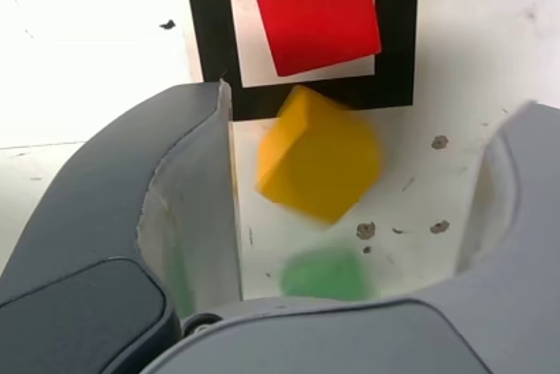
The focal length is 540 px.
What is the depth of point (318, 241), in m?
0.303
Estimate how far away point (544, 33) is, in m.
0.231
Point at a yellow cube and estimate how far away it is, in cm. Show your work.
Position in the image: (319, 156)
Endpoints: (270, 131), (366, 189)
Span in pixels = sqrt((366 - 270)**2 + (189 - 131)**2) = 112 px
Real span ~ 5.2 cm
Distance from the camera = focal length * real span / span in pixels = 540 * 5.2 / 112 = 25.1 cm
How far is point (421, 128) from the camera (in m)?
0.260
